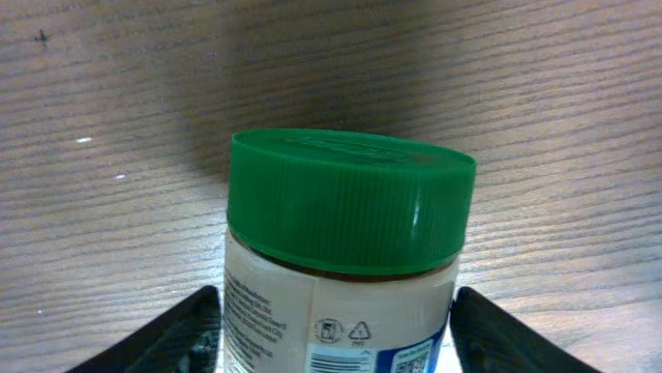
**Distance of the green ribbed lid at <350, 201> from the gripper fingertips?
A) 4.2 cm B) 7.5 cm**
A

